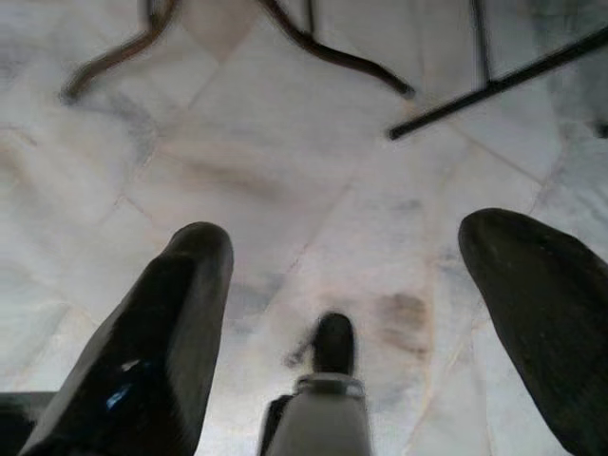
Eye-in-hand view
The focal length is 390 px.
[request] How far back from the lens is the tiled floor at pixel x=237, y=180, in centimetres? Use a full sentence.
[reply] The tiled floor at pixel x=237, y=180 is at a depth of 67.6 cm.
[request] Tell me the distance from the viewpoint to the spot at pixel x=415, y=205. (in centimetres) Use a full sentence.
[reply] Along the camera's viewing axis, the spot at pixel x=415, y=205 is 68.8 cm out.
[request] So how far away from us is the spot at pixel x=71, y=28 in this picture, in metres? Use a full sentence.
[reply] The range from the camera to the spot at pixel x=71, y=28 is 0.771 m.
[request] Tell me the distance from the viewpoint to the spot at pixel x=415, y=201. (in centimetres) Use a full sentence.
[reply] Seen from the camera, the spot at pixel x=415, y=201 lies at a depth of 69.0 cm.
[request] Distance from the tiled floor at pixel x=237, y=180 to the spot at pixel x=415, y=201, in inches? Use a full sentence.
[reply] Measured in 3D, the distance from the spot at pixel x=415, y=201 to the tiled floor at pixel x=237, y=180 is 12.6 in.
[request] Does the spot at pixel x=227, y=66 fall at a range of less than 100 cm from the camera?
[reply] Yes
